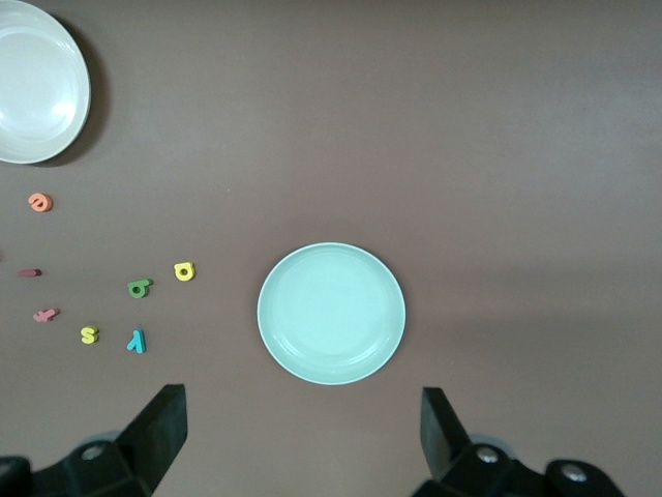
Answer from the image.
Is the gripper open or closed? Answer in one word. Open
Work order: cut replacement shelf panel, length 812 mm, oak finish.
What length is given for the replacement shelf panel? The shelf panel's length is given as 812 mm.
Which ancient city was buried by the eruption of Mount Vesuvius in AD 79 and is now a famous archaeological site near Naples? Pompeii was buried by the eruption of Mount Vesuvius in AD 79.
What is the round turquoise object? A plate
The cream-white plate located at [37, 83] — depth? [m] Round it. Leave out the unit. 0.52
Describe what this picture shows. A two-fingered black gripper is above a plain brownish-grey surface holding a turquoise plate, part of a white plate and several small colourful letter-shaped pieces.
